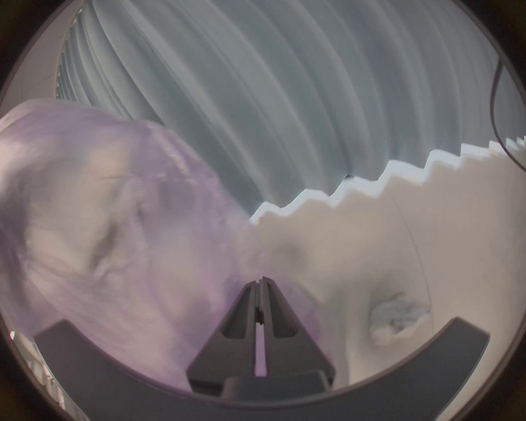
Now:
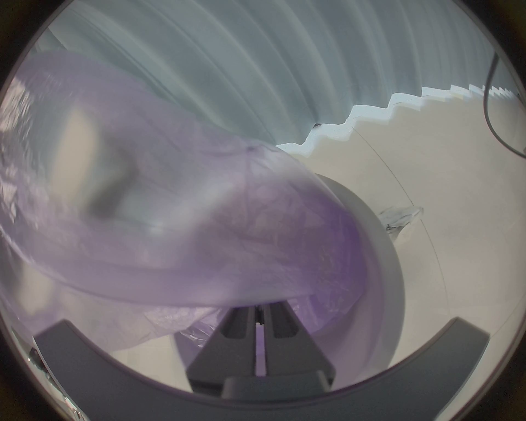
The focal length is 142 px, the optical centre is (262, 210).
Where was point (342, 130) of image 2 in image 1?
[374, 187]
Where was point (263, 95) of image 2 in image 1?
[298, 140]
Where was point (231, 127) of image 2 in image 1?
[262, 166]
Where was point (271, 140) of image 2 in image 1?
[300, 184]
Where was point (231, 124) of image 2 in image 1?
[263, 163]
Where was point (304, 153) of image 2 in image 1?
[331, 204]
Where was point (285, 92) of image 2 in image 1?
[321, 140]
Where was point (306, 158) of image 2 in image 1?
[331, 210]
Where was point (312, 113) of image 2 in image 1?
[345, 163]
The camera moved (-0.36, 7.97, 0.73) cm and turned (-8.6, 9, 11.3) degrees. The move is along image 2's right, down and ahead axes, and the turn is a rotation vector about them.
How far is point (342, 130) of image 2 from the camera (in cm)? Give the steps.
In image 1: (374, 187)
Lens distortion: too large to triangulate
Depth by eye ≈ 43.8 cm
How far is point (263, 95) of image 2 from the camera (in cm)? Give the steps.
In image 1: (298, 140)
Lens distortion: too large to triangulate
Depth by eye ≈ 40.6 cm
